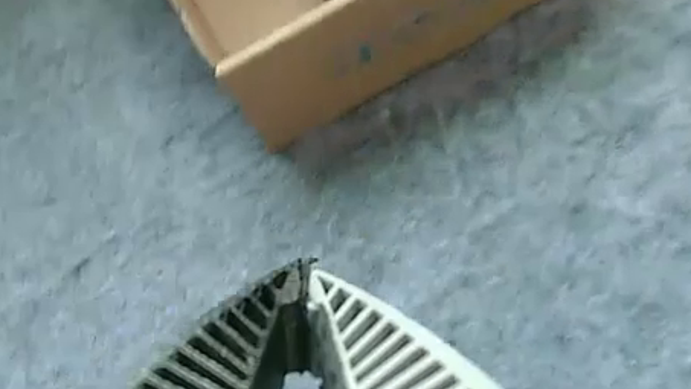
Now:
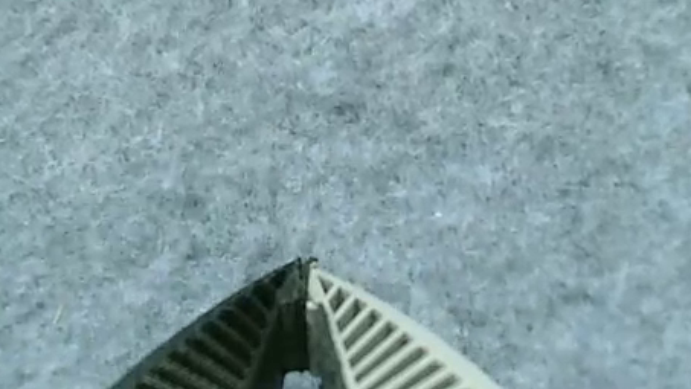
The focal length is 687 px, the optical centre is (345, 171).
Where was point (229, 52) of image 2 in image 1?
hidden
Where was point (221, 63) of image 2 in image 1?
hidden
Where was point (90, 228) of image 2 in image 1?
out of view
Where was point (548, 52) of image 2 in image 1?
[517, 332]
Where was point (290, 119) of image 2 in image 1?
hidden
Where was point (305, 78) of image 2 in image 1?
hidden
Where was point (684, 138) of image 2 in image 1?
out of view
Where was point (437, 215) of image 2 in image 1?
out of view
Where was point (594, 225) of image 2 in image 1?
out of view
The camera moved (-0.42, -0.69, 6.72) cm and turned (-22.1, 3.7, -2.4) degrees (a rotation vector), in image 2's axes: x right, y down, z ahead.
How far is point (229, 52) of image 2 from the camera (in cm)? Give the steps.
In image 1: hidden, so can't triangulate
Depth by eye ~ 14.9 cm
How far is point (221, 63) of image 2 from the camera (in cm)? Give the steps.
In image 1: hidden, so can't triangulate
Depth by eye ~ 14.9 cm
